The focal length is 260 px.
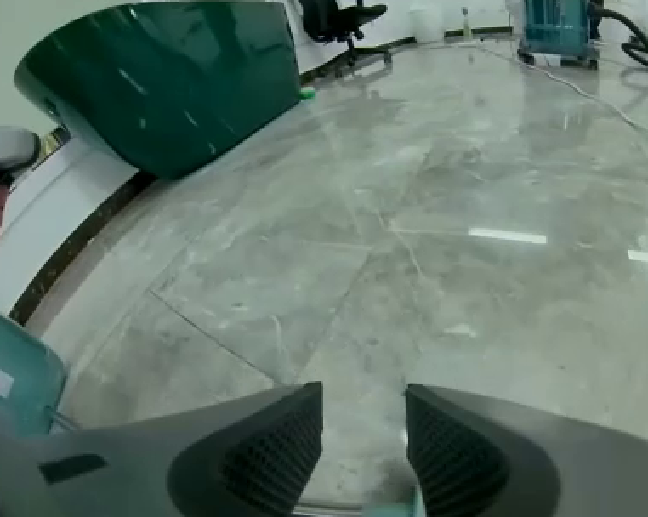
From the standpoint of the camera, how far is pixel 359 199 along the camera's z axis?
0.405 metres

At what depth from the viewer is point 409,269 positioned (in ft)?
0.893

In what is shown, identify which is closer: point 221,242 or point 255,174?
point 221,242

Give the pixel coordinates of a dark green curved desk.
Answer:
[159, 77]

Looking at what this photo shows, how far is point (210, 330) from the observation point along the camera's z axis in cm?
32.1

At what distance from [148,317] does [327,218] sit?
347 mm

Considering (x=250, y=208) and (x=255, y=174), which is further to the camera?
(x=255, y=174)

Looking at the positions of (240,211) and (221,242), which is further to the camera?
(240,211)

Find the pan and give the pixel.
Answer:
[0, 368]

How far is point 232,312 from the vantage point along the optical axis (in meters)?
0.330

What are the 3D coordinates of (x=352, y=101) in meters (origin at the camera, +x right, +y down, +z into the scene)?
(0.104, -0.642, 0.951)

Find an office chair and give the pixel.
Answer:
(329, 2)

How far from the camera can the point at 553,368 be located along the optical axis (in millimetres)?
146

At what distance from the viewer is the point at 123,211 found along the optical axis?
1151 mm

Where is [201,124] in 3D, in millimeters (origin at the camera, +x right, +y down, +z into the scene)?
(-471, -500, 884)

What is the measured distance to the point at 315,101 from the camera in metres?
1.210

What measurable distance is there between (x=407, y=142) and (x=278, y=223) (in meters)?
0.324

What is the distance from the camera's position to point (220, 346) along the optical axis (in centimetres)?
29.6

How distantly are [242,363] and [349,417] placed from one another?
0.442 feet

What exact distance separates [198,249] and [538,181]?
0.603 meters
